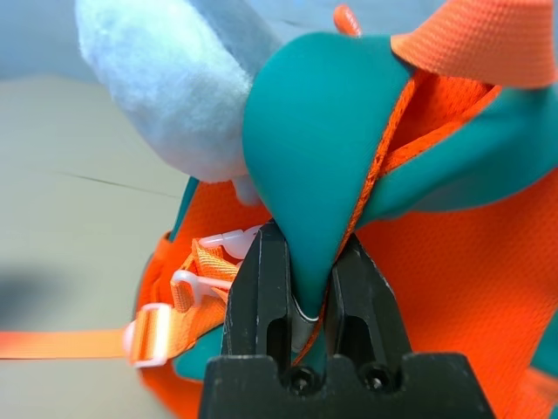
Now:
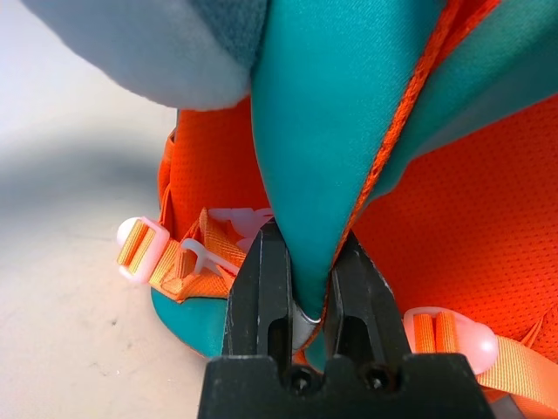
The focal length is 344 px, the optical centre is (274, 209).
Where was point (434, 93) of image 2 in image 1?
moved
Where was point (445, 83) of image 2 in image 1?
moved
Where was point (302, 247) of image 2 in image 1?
moved
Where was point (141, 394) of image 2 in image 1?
out of view
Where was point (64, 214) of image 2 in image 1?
out of view
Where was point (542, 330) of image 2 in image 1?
out of view
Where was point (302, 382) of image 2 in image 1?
on the gripper
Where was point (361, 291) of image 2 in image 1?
on the gripper
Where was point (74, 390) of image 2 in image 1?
out of view
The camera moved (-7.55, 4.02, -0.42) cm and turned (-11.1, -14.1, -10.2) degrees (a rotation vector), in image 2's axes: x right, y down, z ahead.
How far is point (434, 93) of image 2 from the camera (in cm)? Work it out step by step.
Same point in image 1: it moved, so can't triangulate
Depth by eye ≈ 7.4 cm
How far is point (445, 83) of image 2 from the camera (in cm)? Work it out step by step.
Same point in image 1: it moved, so can't triangulate
Depth by eye ≈ 7.2 cm
